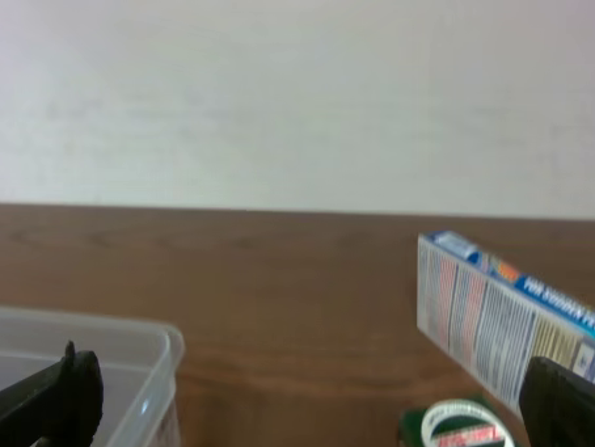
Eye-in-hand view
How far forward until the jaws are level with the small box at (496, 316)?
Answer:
roughly 175 mm
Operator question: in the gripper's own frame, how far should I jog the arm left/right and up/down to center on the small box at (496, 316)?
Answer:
129 mm to the right, 105 mm down
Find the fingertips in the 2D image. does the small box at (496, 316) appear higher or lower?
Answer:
higher
